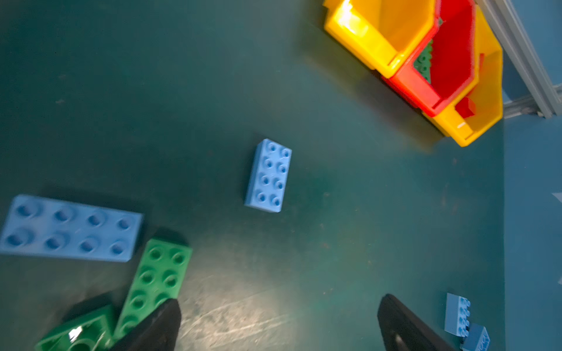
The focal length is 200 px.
If you pull the light blue lego at (53, 228) toward the centre of the photo, on which side of it are you, left or right?
(a) left
(b) right
Answer:
b
If the arm must approach the green brick at (162, 266) from the side without crossing over the light blue lego at (53, 228) in the image, should it come from the right or left?
(a) left
(b) right
Answer:
b
Moving the blue brick at (457, 313) and the green brick at (162, 266) only sideways so that one eclipses the other as seen from the camera, which gets eclipsed, the green brick at (162, 266) or the blue brick at (457, 313)?
(a) the green brick
(b) the blue brick
Answer:
b
If a printer prints this photo starting from its bottom edge, which of the light blue lego at (53, 228) or the blue brick at (457, 313) gets printed first?
(a) the blue brick
(b) the light blue lego
Answer:
a
If a fog effect that thickens with distance were added to this image, which of the blue brick at (457, 313) or the green brick at (162, 266) would stay more clearly visible?
(a) the blue brick
(b) the green brick
Answer:
b
After a horizontal flip of the image, would the blue brick at (457, 313) sit on the left side of the green brick at (162, 266)?
(a) yes
(b) no
Answer:
a
